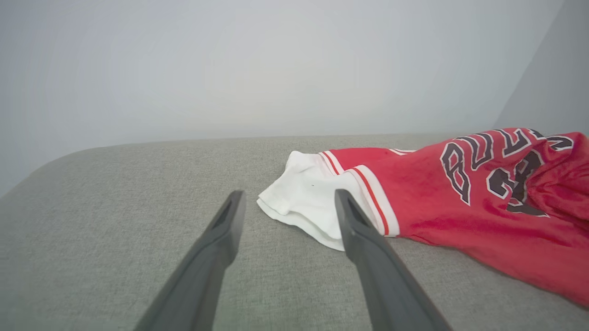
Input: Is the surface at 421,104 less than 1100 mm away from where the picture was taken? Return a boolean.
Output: true
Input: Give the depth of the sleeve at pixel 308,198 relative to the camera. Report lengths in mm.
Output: 226 mm
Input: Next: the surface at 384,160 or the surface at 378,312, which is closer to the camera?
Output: the surface at 378,312
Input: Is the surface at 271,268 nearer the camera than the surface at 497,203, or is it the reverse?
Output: the surface at 271,268
